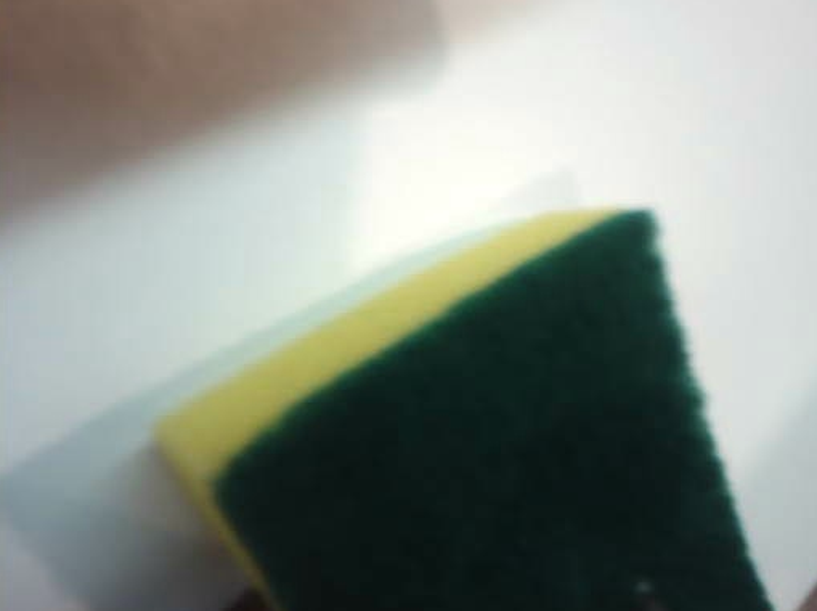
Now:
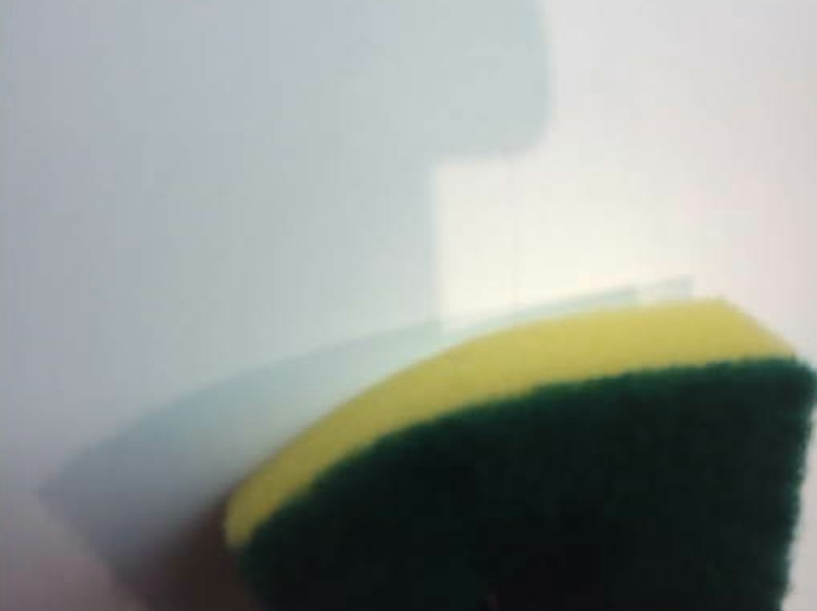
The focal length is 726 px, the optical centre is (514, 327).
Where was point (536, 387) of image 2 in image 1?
moved
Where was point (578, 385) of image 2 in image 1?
moved
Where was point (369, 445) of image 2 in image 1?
moved
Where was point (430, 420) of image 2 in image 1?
moved
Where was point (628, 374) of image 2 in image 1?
moved
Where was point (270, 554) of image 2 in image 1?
on the gripper
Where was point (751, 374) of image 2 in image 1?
moved
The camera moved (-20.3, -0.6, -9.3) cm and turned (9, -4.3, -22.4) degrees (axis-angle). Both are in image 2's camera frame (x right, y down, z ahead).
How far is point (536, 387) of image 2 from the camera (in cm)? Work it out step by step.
Same point in image 1: it moved, so can't triangulate
Depth ≈ 8.2 cm
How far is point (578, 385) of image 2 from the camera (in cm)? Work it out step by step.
Same point in image 1: it moved, so can't triangulate
Depth ≈ 8.3 cm
